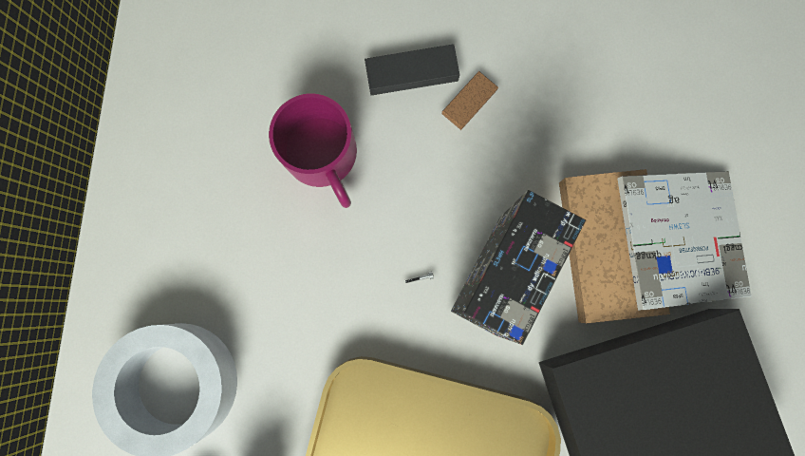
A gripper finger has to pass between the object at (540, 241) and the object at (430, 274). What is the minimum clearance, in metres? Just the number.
0.029
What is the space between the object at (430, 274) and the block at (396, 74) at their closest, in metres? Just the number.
0.187
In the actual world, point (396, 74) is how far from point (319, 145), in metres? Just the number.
0.105
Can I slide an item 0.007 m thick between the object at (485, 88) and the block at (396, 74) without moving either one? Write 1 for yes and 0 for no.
1
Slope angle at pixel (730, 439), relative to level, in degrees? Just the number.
0
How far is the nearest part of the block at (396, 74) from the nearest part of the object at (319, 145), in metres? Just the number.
0.040
